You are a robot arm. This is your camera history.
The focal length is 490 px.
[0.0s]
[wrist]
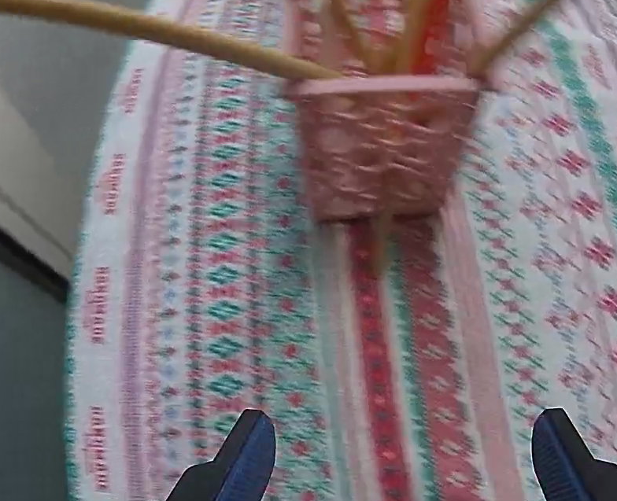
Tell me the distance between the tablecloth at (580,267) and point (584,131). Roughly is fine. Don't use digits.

Ninety-four millimetres

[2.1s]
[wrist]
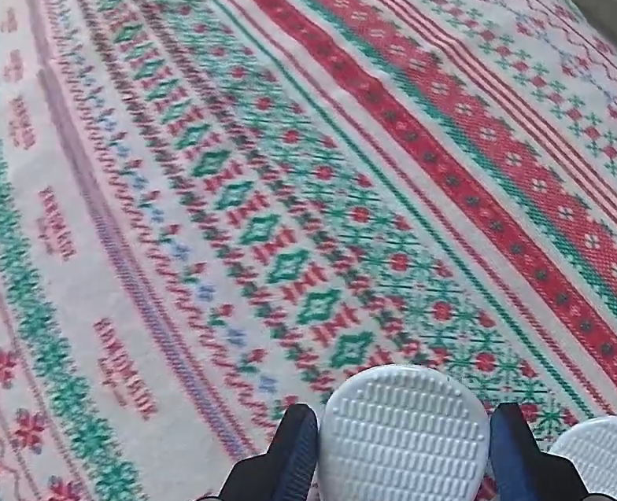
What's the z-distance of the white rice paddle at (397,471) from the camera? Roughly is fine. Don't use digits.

One hundred nineteen millimetres

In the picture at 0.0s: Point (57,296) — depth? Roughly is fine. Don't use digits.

Three hundred forty-nine millimetres

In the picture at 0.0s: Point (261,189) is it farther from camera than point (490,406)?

Yes

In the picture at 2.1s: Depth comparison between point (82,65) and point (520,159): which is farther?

Point (82,65)

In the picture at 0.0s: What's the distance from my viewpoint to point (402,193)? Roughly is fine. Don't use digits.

Two hundred twenty-one millimetres

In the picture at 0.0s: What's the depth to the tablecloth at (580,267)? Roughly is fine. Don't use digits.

Two hundred twenty millimetres

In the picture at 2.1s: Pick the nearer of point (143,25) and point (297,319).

Point (297,319)

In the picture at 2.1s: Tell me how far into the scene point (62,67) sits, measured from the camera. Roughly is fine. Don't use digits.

Two hundred twenty-one millimetres

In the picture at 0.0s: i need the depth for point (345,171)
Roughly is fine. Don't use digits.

Two hundred three millimetres

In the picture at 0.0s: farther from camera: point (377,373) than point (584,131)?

No

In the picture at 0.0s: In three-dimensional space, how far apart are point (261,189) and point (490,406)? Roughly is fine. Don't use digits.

One hundred fifty-nine millimetres

